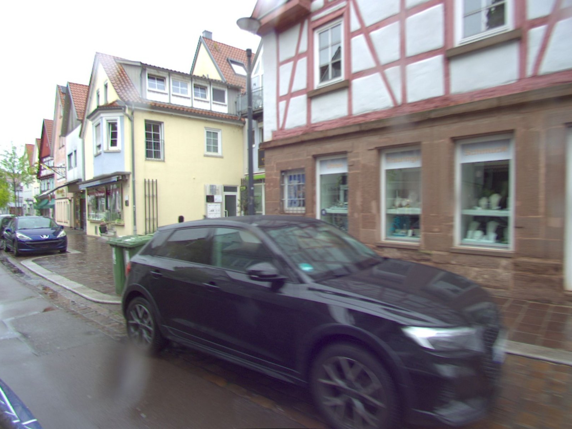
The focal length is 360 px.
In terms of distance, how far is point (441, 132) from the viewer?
586cm

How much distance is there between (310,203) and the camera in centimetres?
787

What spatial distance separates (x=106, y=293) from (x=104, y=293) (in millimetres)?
120

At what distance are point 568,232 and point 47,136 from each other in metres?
50.2

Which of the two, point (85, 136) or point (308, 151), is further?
point (85, 136)

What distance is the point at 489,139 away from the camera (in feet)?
18.2

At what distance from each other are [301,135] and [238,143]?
42.8ft

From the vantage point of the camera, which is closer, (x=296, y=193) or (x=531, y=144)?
(x=531, y=144)

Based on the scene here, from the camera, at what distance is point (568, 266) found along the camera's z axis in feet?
15.7

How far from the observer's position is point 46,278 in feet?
28.7

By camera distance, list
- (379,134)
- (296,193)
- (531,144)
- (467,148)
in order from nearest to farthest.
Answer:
(531,144)
(467,148)
(379,134)
(296,193)

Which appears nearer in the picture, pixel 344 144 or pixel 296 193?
pixel 344 144

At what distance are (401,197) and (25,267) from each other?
10.8 meters

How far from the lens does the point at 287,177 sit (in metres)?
8.60

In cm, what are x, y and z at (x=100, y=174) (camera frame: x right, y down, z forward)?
(-914, -192, 1754)

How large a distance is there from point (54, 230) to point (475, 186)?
48.1 ft

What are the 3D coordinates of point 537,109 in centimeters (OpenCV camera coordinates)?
(348, -141, 496)

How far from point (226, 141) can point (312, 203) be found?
43.2 feet

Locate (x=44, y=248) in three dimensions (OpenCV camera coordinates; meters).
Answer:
(-9.01, 1.23, 13.24)

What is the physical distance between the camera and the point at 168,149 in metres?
17.8

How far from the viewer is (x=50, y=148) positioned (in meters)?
41.8

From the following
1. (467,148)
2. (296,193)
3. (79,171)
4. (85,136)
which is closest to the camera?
(467,148)

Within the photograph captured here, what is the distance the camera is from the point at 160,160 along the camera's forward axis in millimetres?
17629
